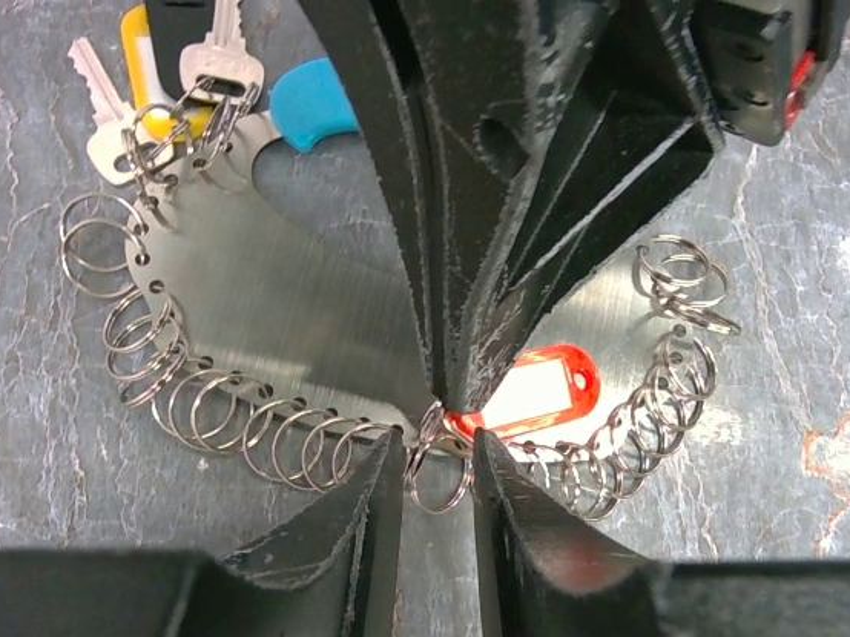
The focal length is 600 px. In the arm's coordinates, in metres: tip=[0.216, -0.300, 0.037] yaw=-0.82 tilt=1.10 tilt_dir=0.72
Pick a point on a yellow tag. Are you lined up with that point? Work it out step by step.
Yellow tag: at (137, 45)
Spot straight below the gripper: (434, 455)
Error right in the image ≈ -0.094 m
Error up in the image ≈ 0.129 m
Image right, in the arm's axes = (cos(yaw), sin(yaw)) = (cos(-0.82), sin(-0.82)) = (0.682, -0.731)
Image up, in the arm's axes = (-sin(yaw), cos(yaw)) = (0.731, 0.682)
Move = error right · image right + error up · image up = -0.094 · (0.682, -0.731) + 0.129 · (0.731, 0.682) = (0.030, 0.157) m
New position = tip + move = (0.216, -0.300) + (0.030, 0.157) = (0.246, -0.143) m
Length of the move = √(0.030² + 0.157²) = 0.160 m
Lined up (within 0.02 m)? 0.160 ≥ 0.02, so no
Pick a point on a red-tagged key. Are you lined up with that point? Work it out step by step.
Red-tagged key: at (550, 390)
Spot straight below the gripper: (434, 455)
Error right in the image ≈ 0.035 m
Error up in the image ≈ 0.020 m
Image right, in the arm's axes = (cos(yaw), sin(yaw)) = (cos(-0.82), sin(-0.82)) = (0.682, -0.731)
Image up, in the arm's axes = (-sin(yaw), cos(yaw)) = (0.731, 0.682)
Move = error right · image right + error up · image up = 0.035 · (0.682, -0.731) + 0.020 · (0.731, 0.682) = (0.038, -0.012) m
New position = tip + move = (0.216, -0.300) + (0.038, -0.012) = (0.254, -0.312) m
Length of the move = √(0.038² + (-0.012)²) = 0.040 m
Lined up (within 0.02 m)? 0.040 ≥ 0.02, so no
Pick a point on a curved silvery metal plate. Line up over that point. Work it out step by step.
Curved silvery metal plate: at (287, 313)
Spot straight below the gripper: (434, 455)
Error right in the image ≈ -0.044 m
Error up in the image ≈ 0.042 m
Image right, in the arm's axes = (cos(yaw), sin(yaw)) = (cos(-0.82), sin(-0.82)) = (0.682, -0.731)
Image up, in the arm's axes = (-sin(yaw), cos(yaw)) = (0.731, 0.682)
Move = error right · image right + error up · image up = -0.044 · (0.682, -0.731) + 0.042 · (0.731, 0.682) = (0.001, 0.061) m
New position = tip + move = (0.216, -0.300) + (0.001, 0.061) = (0.217, -0.239) m
Length of the move = √(0.001² + 0.061²) = 0.061 m
Lined up before moving (within 0.02 m)? 0.061 ≥ 0.02, so no
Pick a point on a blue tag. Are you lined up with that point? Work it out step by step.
Blue tag: at (310, 108)
Spot straight below the gripper: (434, 455)
Error right in the image ≈ -0.039 m
Error up in the image ≈ 0.108 m
Image right, in the arm's axes = (cos(yaw), sin(yaw)) = (cos(-0.82), sin(-0.82)) = (0.682, -0.731)
Image up, in the arm's axes = (-sin(yaw), cos(yaw)) = (0.731, 0.682)
Move = error right · image right + error up · image up = -0.039 · (0.682, -0.731) + 0.108 · (0.731, 0.682) = (0.052, 0.102) m
New position = tip + move = (0.216, -0.300) + (0.052, 0.102) = (0.268, -0.198) m
Length of the move = √(0.052² + 0.102²) = 0.114 m
Lined up (within 0.02 m)? 0.114 ≥ 0.02, so no
